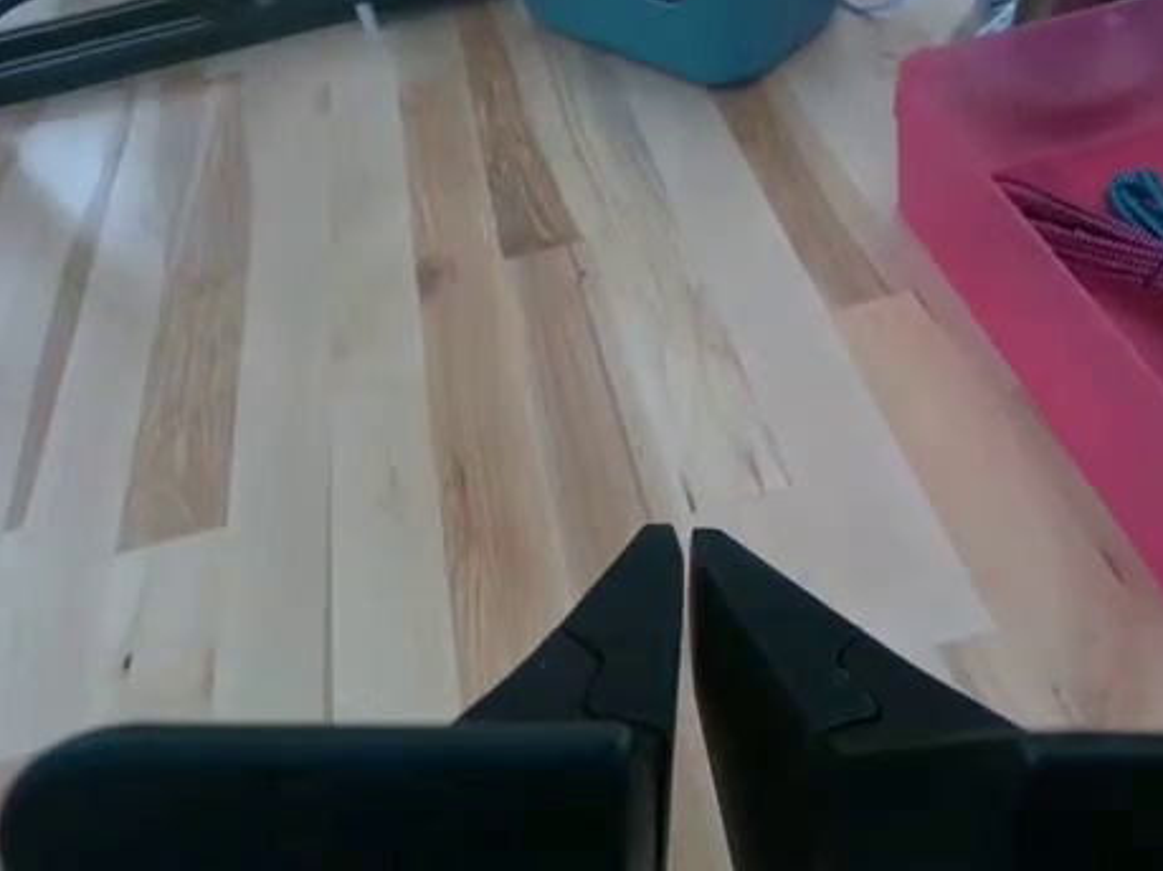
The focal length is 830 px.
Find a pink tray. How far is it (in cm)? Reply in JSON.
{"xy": [1149, 82], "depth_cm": 37.9}
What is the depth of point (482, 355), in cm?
36.8
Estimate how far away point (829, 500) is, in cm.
30.2
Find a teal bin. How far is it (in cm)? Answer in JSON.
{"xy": [753, 6], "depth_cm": 42.5}
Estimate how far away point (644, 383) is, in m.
0.346
